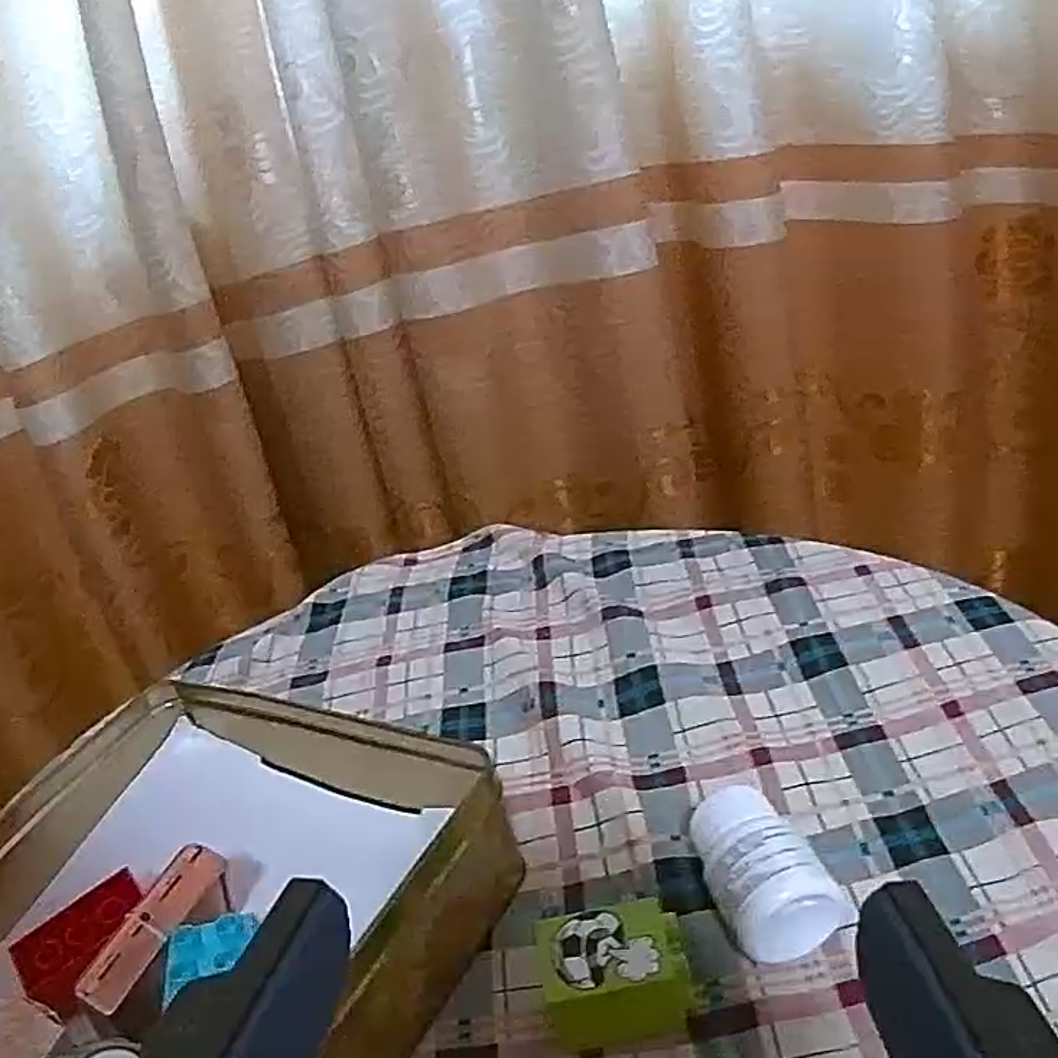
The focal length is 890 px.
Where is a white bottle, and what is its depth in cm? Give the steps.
Pixel: (764, 872)
Endpoints: (718, 911), (805, 839)
Apparent span = √((805 − 718)² + (911 − 839)²) = 113 px
Real span ≈ 3.5 cm
Depth = focal length × real span / apparent span = 890 × 3.5 / 113 = 27.6 cm
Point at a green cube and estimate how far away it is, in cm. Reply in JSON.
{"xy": [612, 973], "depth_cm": 24.3}
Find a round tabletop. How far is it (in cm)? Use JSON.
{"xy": [879, 764], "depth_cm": 32.7}
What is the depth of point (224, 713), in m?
0.380
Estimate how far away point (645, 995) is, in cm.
24.1
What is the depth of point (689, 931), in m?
0.283
